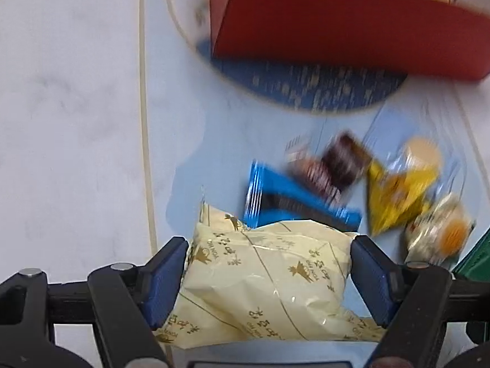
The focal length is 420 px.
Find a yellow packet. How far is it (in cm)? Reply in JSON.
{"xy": [396, 196], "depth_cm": 27.4}
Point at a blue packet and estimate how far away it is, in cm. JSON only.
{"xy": [275, 198], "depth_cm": 25.4}
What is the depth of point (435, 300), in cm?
8.0
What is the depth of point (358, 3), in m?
0.267
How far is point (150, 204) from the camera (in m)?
0.255
